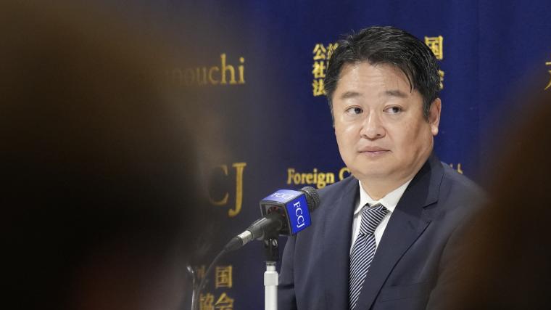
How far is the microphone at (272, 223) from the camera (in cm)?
466.8
